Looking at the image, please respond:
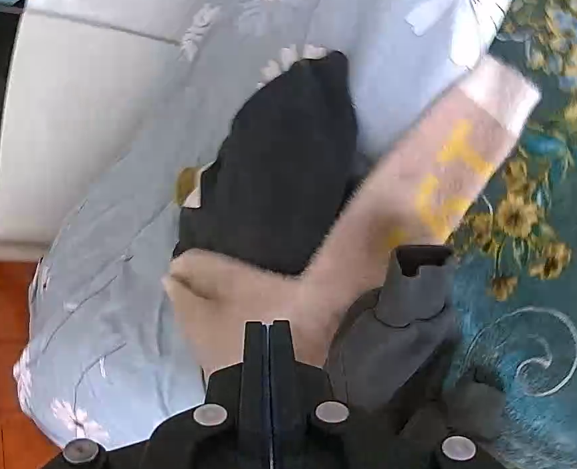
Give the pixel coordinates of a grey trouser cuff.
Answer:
(407, 300)

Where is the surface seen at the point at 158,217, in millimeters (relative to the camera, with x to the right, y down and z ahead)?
(-277, -37, 851)

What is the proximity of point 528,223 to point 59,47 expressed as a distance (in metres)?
1.381

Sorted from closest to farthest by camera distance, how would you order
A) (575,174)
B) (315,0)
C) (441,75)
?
1. (575,174)
2. (441,75)
3. (315,0)

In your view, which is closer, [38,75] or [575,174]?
[575,174]

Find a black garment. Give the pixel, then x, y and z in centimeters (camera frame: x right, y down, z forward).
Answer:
(287, 167), at (-0.1, -7.1, 43.5)

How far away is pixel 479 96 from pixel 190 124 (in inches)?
27.37

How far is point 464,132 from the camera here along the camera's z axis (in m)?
0.378

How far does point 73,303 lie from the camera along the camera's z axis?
2.878 ft

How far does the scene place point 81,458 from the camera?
0.204ft

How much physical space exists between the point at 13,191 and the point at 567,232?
1696 millimetres

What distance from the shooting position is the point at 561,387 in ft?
0.928

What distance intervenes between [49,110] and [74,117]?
100 millimetres

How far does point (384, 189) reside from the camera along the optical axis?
41.4 cm

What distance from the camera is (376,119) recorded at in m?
0.444

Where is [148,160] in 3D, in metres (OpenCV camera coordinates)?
(-0.358, -0.188, 1.004)

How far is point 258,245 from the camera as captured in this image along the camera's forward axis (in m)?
0.448

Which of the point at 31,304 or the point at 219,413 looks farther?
the point at 31,304

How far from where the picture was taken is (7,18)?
99.4cm
